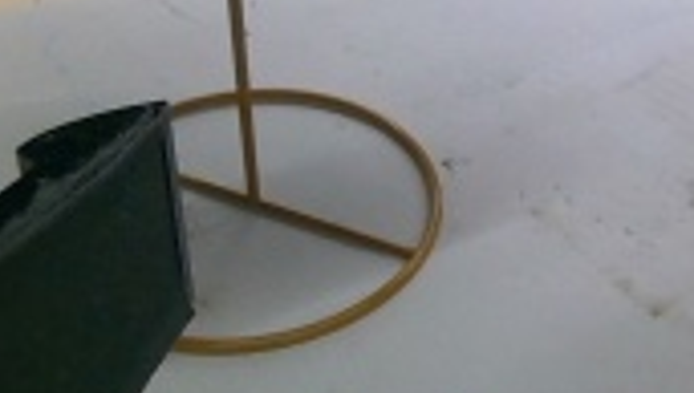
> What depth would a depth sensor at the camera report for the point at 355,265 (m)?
0.362
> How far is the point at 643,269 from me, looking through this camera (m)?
0.352
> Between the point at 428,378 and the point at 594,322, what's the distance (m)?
0.068
